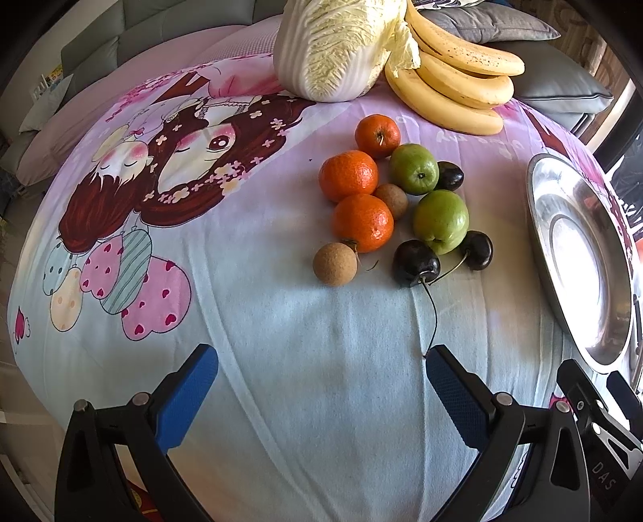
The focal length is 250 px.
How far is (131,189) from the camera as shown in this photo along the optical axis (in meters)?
0.185

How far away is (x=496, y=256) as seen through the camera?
15.5 centimetres

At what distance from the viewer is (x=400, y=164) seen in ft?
0.488

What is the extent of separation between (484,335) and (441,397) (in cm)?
7.4

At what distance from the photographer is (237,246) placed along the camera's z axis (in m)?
0.160

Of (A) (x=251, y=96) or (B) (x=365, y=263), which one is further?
(A) (x=251, y=96)

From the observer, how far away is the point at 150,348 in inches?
5.33

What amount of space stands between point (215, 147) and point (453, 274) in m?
0.228

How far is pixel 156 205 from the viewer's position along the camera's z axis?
0.579ft

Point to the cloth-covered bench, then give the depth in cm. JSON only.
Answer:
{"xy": [321, 361], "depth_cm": 13.4}

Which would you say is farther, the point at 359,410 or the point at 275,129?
the point at 275,129

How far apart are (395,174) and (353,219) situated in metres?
0.052

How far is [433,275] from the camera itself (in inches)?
5.48

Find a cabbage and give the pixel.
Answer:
(337, 48)

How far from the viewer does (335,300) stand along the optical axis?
0.480ft

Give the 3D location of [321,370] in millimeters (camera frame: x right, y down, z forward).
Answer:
(0, 53, 132)

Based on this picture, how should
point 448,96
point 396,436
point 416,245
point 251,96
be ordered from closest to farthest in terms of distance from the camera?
point 396,436
point 416,245
point 448,96
point 251,96

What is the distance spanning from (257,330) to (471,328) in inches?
5.34

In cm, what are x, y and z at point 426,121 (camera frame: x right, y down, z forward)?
(11.3, -16.6, 20.7)
